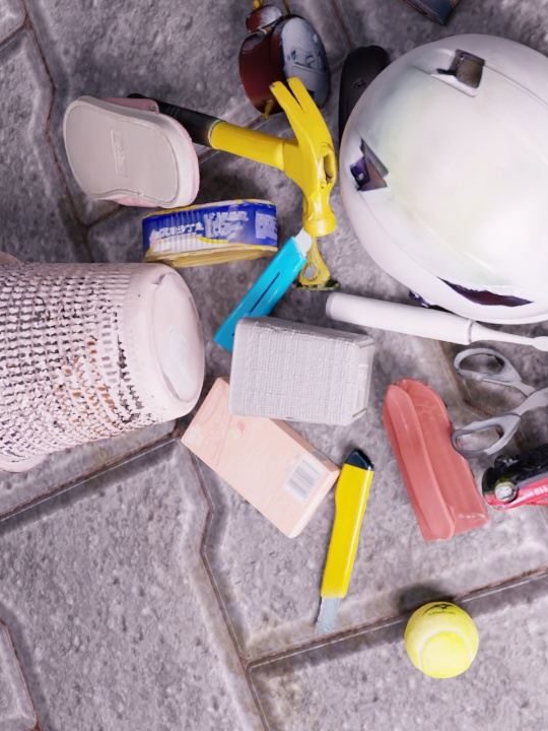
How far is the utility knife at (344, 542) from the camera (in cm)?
90.1
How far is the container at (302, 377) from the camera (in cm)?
86.4
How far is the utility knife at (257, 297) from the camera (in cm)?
90.8
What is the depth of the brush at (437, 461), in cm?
82.8
